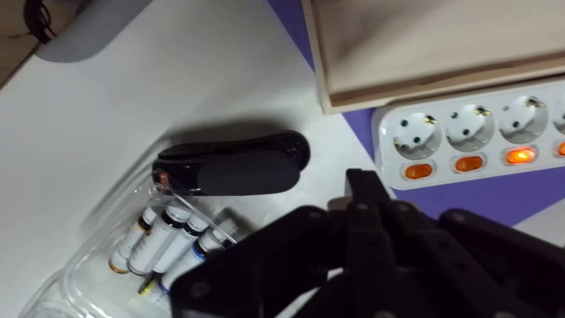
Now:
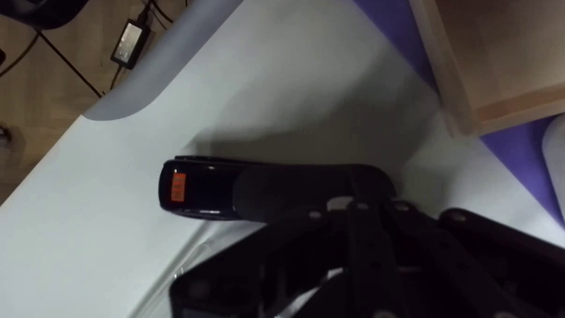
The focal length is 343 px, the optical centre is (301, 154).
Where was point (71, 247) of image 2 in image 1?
[36, 159]
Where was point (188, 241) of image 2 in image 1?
[135, 162]
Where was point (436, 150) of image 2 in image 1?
[313, 118]
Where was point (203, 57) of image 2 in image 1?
[145, 22]
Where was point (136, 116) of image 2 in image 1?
[87, 63]
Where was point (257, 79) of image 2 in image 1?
[190, 48]
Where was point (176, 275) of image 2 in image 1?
[126, 184]
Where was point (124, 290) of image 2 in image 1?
[85, 191]
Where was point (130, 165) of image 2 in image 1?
[83, 101]
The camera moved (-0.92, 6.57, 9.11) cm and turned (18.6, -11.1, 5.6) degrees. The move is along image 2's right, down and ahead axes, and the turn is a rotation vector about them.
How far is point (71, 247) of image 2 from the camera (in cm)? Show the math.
In image 1: (36, 159)
Lens distortion: small
Corrected for the turn = (36, 159) rotated by (-18.6, 11.1, -5.6) degrees = (123, 290)
Shift in x = 123 - 71 = 52 px
Pixels from centre = 123 - 301 = -178 px
Depth = (focal length * move right - pixels from centre * move ahead) / shift = (343 * (-0.92) - (-178) * 9.11) / 52 = (-315.56 - (-1621.58)) / 52 = 1306.02 / 52 = 25.1 cm
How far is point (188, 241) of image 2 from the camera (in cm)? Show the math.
In image 1: (135, 162)
Lens distortion: small
Corrected for the turn = (135, 162) rotated by (-18.6, 11.1, -5.6) degrees = (210, 287)
Shift in y = 287 - 241 = 46 px
Pixels from centre = 287 - 154 = 133 px
Depth = (focal length * move down - pixels from centre * move ahead) / shift = (343 * 6.57 - 133 * 9.11) / 46 = (2253.51 - 1211.63) / 46 = 1041.88 / 46 = 22.6 cm
